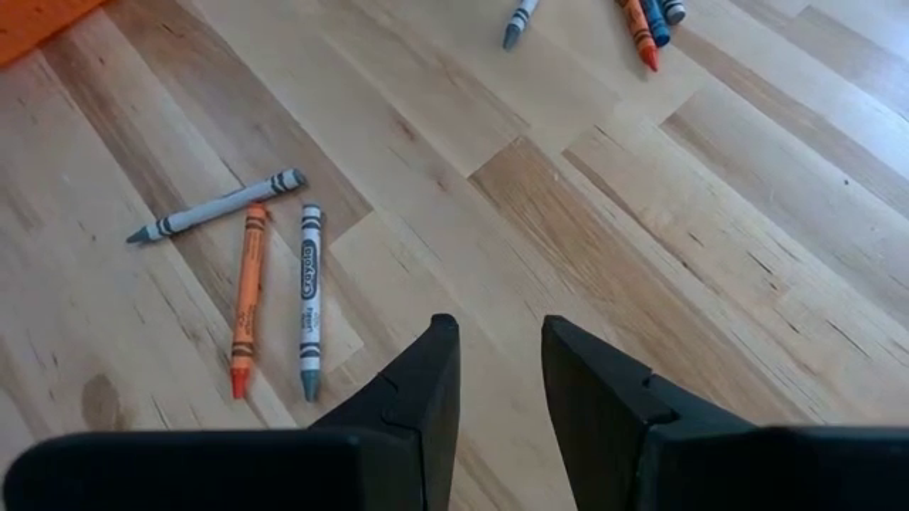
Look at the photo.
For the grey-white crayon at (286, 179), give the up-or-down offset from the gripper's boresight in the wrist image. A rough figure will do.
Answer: 11 mm up.
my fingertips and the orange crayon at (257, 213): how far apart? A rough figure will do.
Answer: Roughly 166 mm.
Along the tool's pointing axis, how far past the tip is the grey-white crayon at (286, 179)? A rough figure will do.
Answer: Roughly 132 mm.
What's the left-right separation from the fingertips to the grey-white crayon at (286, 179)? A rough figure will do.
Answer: 100 mm left.
